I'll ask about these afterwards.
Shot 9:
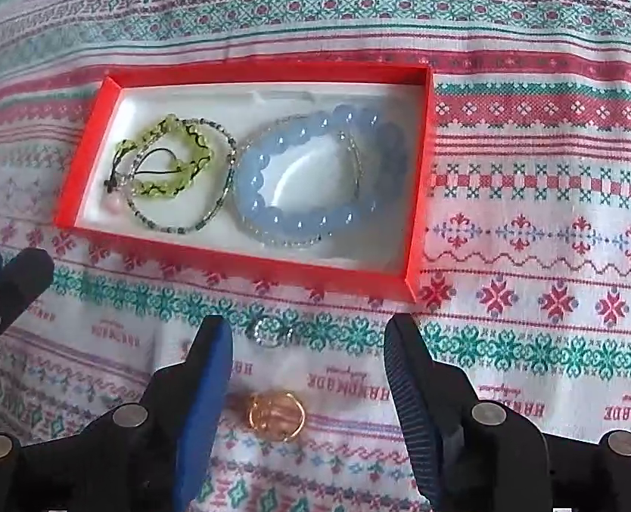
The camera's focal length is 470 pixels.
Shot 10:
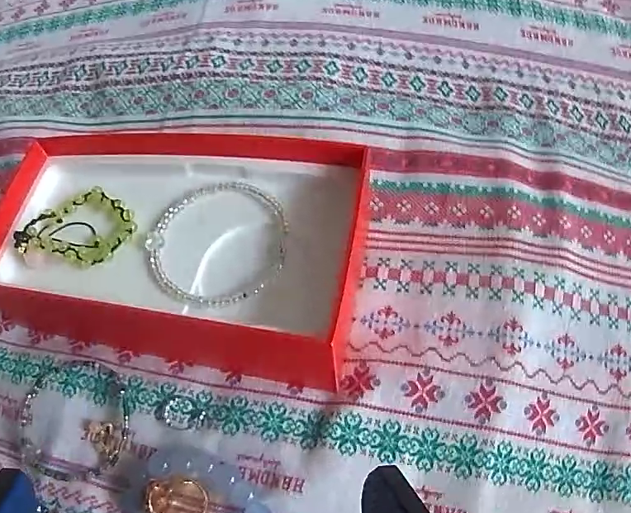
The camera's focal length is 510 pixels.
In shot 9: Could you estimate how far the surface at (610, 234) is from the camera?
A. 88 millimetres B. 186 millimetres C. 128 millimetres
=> B
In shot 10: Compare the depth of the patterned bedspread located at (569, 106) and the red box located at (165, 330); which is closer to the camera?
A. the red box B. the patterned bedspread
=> A
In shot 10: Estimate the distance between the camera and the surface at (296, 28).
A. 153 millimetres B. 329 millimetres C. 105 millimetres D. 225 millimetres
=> B
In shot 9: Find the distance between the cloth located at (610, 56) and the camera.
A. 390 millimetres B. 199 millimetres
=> B
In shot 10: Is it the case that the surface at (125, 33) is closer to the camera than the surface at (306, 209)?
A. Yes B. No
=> B
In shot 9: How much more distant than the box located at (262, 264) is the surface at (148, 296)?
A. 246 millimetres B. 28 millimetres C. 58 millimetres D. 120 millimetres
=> C
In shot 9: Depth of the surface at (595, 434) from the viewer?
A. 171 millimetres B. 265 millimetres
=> A
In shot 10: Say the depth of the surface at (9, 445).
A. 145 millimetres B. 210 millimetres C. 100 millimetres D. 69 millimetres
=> B
